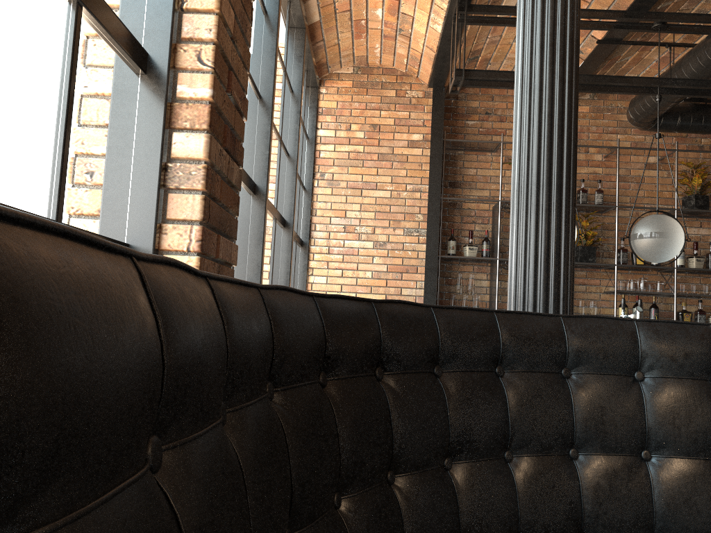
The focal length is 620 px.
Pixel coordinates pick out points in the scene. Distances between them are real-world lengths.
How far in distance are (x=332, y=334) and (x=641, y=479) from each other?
2.75 ft

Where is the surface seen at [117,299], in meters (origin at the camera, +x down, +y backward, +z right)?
(0.02, -0.33, -0.13)

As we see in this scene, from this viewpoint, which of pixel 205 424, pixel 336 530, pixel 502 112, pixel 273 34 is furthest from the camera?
pixel 502 112

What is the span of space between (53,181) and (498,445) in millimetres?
1090

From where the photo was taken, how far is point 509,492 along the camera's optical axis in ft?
4.02

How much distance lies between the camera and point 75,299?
0.93 ft

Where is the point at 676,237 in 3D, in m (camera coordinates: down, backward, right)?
(-0.20, -4.13, 2.15)

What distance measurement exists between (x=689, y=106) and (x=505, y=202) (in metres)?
1.87

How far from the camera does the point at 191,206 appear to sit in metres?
1.76

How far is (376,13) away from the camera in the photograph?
509 centimetres

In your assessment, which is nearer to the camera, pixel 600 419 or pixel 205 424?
pixel 205 424

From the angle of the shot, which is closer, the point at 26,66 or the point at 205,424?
the point at 205,424

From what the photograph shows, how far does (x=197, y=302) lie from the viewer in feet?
1.63

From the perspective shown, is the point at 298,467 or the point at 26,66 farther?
the point at 26,66

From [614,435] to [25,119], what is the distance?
4.56 feet

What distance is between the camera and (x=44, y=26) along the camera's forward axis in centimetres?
126

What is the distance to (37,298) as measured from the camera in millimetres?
252

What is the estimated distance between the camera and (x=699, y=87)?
429cm

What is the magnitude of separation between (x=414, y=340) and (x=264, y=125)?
2.61m

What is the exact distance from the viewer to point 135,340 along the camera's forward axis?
34cm

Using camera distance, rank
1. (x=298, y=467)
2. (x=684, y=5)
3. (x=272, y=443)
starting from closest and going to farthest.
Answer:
(x=272, y=443), (x=298, y=467), (x=684, y=5)

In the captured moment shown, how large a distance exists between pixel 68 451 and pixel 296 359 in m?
0.56

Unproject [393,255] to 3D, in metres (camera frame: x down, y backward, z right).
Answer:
(-0.11, -5.91, 0.36)
